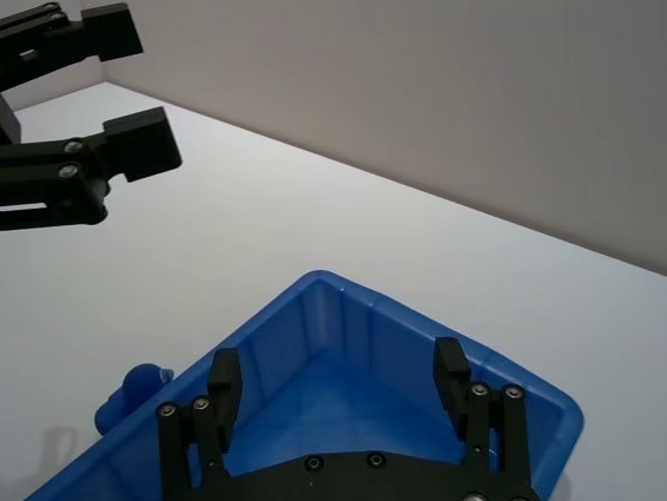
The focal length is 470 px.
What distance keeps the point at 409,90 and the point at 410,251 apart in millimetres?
170

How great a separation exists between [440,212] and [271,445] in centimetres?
29.1

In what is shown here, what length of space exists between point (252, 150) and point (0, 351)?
36.1 cm

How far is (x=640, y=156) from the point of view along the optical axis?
1.213ft

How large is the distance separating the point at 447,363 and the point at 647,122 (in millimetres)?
314

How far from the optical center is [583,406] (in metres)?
0.310

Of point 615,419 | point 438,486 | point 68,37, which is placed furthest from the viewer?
point 615,419

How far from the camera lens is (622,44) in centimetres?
33.9

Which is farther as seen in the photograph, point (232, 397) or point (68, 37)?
point (68, 37)

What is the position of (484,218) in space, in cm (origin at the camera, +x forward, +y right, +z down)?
(47.2, 15.3, -3.2)

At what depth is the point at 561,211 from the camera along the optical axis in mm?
436

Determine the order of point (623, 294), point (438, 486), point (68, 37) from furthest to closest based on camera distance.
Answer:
point (623, 294) > point (68, 37) > point (438, 486)

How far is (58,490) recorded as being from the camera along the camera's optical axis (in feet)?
0.686

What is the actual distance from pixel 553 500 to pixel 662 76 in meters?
0.297

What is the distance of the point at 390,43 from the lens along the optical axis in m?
0.461

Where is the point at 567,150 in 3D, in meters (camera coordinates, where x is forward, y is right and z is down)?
(0.403, 0.203, -0.087)

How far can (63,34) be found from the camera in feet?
0.578

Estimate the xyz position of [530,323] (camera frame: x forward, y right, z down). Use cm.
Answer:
(36.7, 15.4, 5.7)

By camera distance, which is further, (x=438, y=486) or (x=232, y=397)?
(x=232, y=397)

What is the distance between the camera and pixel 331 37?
19.66 inches

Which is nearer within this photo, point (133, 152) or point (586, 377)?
point (133, 152)

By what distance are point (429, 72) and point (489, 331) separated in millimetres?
254

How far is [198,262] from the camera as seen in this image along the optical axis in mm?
448
